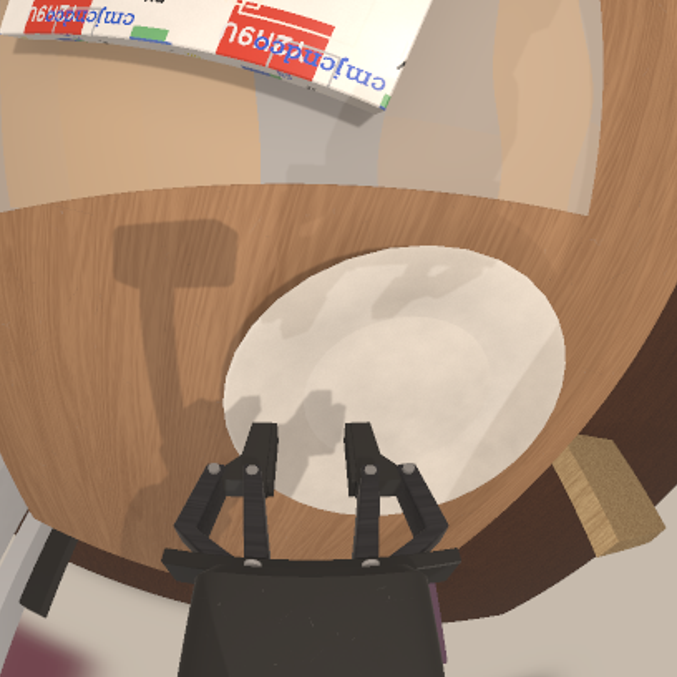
Estimate the distance that separates the plate at pixel 400,367 and the spot at pixel 45,201. Tell me briefly.
=> Best guess: 228 mm.
What depth would a depth sensor at the camera report for the plate at pixel 400,367? Tell me briefly.
=> Approximately 207 mm.
What is the distance between the camera and the spot at pixel 485,143? Tell me briefly.
=> 145 mm, roughly.
For the spot at pixel 209,430 and the spot at pixel 183,301, whose distance to the camera is larger? Tell me briefly.
=> The spot at pixel 209,430 is the farther one.
How far is the spot at pixel 657,118 located from the spot at pixel 209,430? Tell me briefly.
=> It comes to 367 mm.
Give the depth of the spot at pixel 249,294 relative to the camera. Tell me briefly.
=> It's roughly 182 mm from the lens.
What's the depth to the spot at pixel 603,258? Tell me briefly.
=> About 179 mm.
